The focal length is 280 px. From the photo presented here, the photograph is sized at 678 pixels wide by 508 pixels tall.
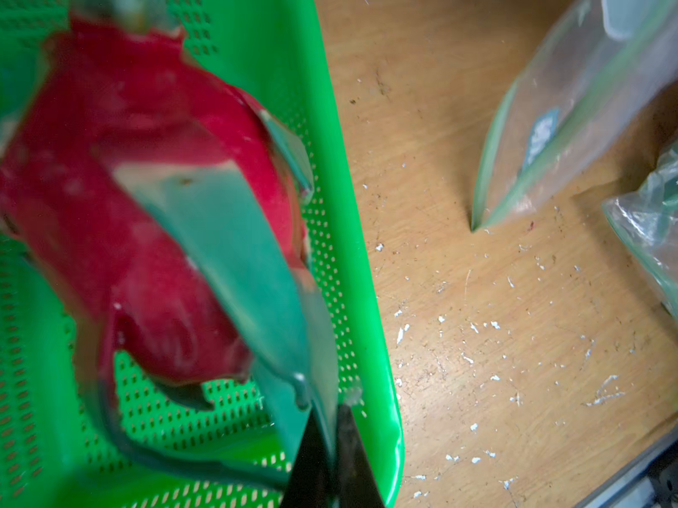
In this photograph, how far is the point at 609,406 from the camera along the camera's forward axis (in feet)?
1.084

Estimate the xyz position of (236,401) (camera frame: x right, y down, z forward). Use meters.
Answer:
(-0.085, 0.115, 0.230)

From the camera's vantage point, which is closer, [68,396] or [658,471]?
[68,396]

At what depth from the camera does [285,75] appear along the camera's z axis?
0.631 ft

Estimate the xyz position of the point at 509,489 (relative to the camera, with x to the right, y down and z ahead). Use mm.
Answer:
(170, 222, 294)

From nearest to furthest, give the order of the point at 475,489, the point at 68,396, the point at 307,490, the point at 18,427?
the point at 307,490 → the point at 18,427 → the point at 68,396 → the point at 475,489

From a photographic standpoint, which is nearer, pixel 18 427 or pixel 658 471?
pixel 18 427

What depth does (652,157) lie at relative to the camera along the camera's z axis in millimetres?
373

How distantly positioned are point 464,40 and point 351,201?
0.271 m

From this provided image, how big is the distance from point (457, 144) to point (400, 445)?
26.9 cm

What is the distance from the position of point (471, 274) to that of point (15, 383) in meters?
0.381

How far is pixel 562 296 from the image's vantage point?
326mm

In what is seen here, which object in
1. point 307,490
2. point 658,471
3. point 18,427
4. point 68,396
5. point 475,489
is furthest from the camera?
point 658,471

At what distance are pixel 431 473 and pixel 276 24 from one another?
14.68 inches

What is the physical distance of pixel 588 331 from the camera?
33.1 centimetres

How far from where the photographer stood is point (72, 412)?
0.664 feet

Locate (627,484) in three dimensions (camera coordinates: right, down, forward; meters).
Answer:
(0.315, 0.238, 0.328)

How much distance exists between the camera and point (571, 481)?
0.312 meters

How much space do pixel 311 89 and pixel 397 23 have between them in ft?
0.664

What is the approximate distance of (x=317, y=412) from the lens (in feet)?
0.254

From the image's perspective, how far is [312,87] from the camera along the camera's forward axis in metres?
0.170

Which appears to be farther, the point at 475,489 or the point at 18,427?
the point at 475,489

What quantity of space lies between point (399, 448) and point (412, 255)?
0.163 meters
